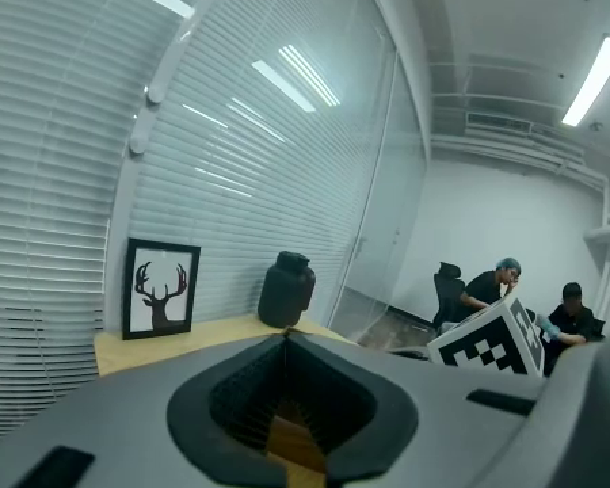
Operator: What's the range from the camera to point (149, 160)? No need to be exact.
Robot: 13 inches
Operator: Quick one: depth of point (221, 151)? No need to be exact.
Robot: 17 inches
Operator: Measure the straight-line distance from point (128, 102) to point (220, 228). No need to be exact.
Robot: 14 inches
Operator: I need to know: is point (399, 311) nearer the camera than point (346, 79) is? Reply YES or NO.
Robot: NO
